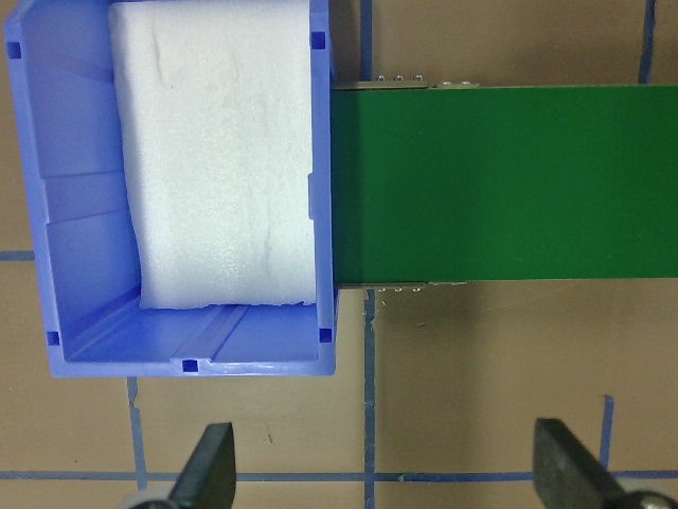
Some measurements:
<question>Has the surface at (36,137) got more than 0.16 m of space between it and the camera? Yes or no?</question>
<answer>yes</answer>
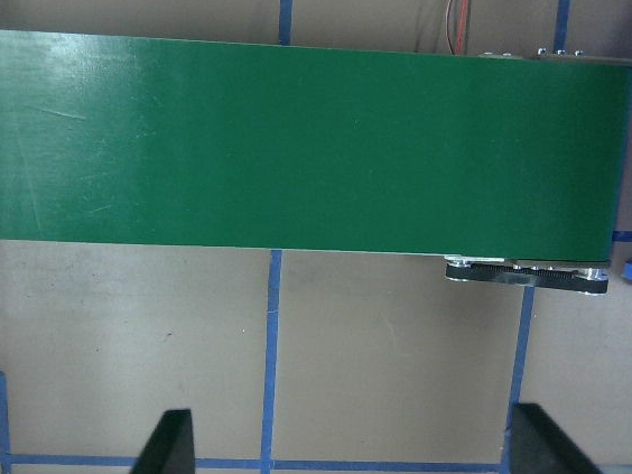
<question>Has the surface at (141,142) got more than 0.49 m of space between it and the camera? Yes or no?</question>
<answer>no</answer>
